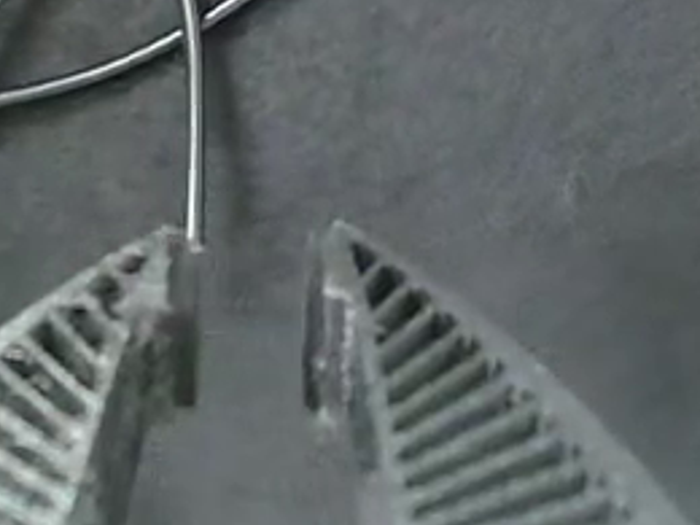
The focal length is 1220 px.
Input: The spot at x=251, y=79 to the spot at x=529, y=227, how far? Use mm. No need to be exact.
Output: 54
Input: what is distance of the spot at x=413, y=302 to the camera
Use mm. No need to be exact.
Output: 122
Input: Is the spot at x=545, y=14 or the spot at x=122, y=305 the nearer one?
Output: spot at x=122, y=305
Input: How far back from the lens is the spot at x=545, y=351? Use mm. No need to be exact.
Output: 204
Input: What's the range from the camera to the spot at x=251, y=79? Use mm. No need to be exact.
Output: 214
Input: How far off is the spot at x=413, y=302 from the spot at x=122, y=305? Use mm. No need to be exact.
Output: 29
